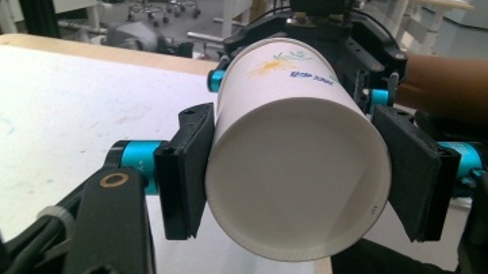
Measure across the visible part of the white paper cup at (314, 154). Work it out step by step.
True span: about 4.9 cm
Opposite edges: (216, 139), (389, 166)
Span in pixels = sqrt((389 - 216)^2 + (166 - 139)^2) = 175 px
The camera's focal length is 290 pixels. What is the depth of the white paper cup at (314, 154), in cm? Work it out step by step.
Distance from the camera = focal length * true span / span in pixels = 290 * 4.9 / 175 = 8.1 cm
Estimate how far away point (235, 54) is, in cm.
21.5
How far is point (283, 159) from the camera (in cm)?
8.0
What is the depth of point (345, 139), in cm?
7.9
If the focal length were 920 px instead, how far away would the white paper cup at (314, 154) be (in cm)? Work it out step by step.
Distance from the camera = focal length * true span / span in pixels = 920 * 4.9 / 175 = 25.8 cm
